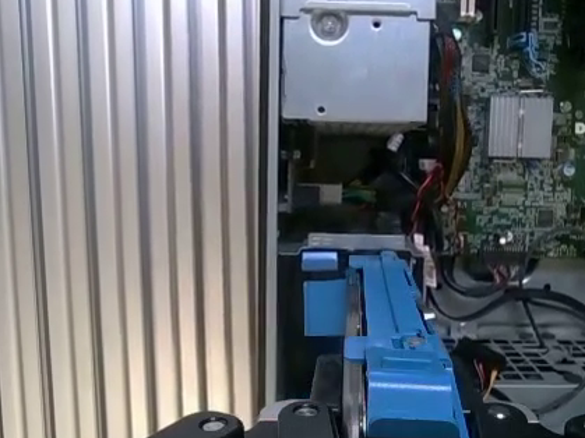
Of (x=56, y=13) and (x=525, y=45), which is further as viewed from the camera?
(x=56, y=13)

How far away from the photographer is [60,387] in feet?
1.464

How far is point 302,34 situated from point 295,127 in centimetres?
4.9

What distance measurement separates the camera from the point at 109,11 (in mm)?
408

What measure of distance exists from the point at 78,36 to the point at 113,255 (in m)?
0.161

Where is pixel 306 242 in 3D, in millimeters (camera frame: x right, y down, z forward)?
(7, 11, 267)

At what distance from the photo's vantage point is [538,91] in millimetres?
361

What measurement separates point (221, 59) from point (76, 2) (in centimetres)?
10.9

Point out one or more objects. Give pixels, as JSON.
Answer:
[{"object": "disk", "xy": [391, 341]}]

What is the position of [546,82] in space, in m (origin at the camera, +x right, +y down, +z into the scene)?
(0.176, -0.095, 0.367)

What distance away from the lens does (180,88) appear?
0.414 meters

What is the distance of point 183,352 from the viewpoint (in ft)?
1.437

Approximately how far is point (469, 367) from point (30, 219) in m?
0.341

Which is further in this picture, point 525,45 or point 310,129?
point 525,45

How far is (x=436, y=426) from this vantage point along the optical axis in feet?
0.345

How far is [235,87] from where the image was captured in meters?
0.411

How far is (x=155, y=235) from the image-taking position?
1.407ft

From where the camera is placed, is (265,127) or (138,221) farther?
(138,221)
